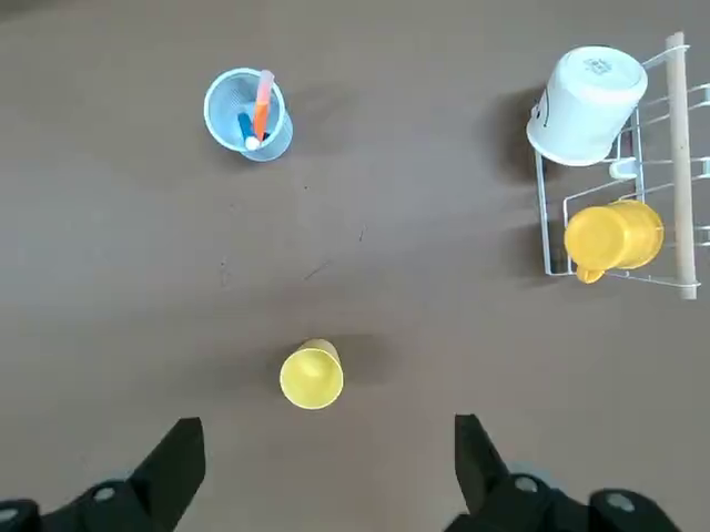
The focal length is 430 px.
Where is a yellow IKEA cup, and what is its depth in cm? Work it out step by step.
Location: (619, 233)
Opposite edges: (568, 252), (662, 221)
Apparent size = √((662 - 568)² + (252 - 221)²) = 99 px
Real size ≈ 10.0 cm
Depth = focal length × real size / apparent size = 430 × 10.0 / 99 = 43.4 cm
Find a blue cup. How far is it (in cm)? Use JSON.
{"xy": [230, 96], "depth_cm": 50.1}
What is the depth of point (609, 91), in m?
0.404
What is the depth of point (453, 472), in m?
0.614
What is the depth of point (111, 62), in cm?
56.0
